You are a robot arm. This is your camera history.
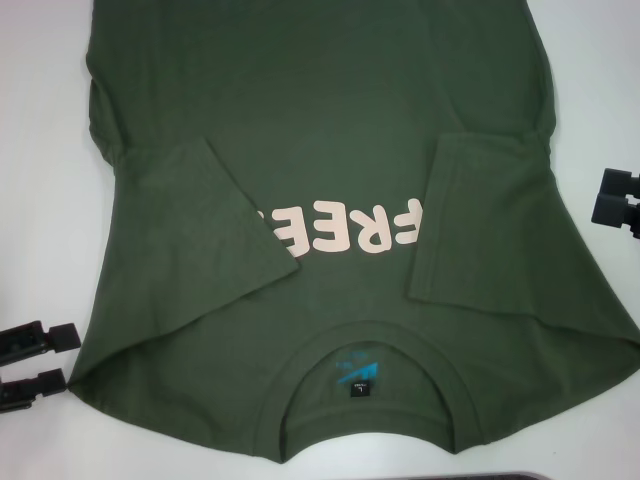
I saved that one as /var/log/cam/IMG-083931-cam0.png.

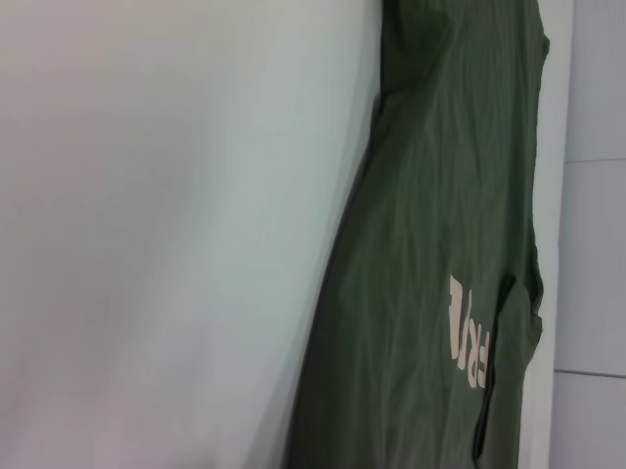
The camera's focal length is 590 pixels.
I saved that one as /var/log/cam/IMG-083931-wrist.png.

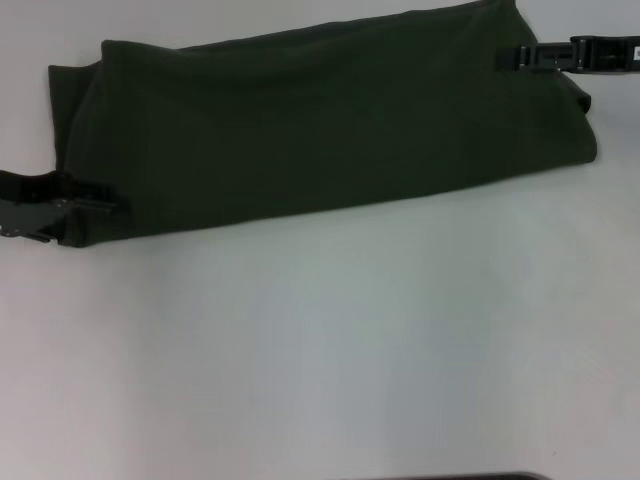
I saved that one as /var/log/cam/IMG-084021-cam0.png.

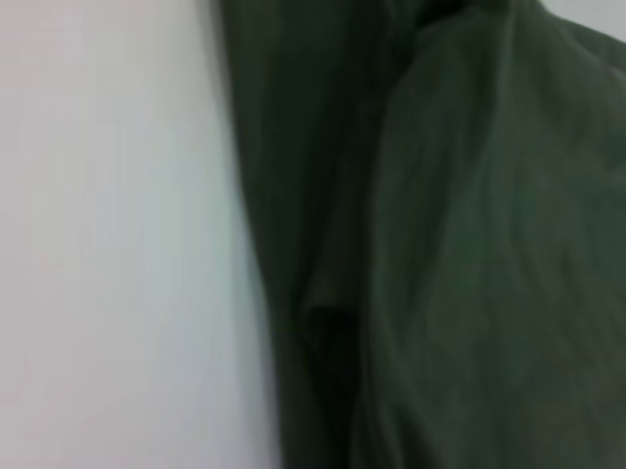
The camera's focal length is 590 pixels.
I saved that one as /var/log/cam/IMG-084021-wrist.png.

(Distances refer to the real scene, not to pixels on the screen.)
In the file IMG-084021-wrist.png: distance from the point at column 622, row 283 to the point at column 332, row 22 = 20 cm.
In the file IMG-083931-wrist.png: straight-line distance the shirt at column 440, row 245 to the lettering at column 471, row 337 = 12 cm.
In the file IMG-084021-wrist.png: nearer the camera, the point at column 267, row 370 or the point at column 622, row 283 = The point at column 267, row 370.
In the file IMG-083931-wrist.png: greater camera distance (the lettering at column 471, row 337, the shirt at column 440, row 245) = The lettering.
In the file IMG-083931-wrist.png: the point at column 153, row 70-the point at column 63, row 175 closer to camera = The point at column 63, row 175.
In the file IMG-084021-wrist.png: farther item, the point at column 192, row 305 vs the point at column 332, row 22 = The point at column 332, row 22.
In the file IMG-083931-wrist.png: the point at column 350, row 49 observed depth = 25 cm.
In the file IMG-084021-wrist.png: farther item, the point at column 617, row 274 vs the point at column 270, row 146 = The point at column 617, row 274.
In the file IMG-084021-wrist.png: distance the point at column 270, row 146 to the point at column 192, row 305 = 6 cm.
